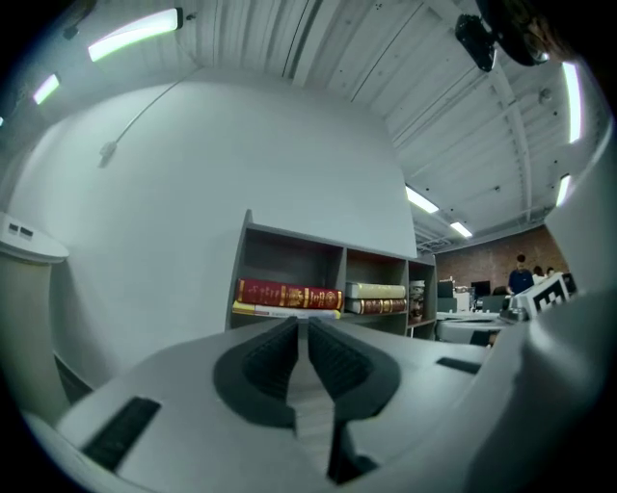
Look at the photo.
Question: Depth of the red book from the viewer, in centimetres? Tell me briefly. If it isn't there, say "N/A".
Answer: Around 32.8 centimetres.

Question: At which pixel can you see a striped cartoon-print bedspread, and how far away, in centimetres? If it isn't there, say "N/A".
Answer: N/A

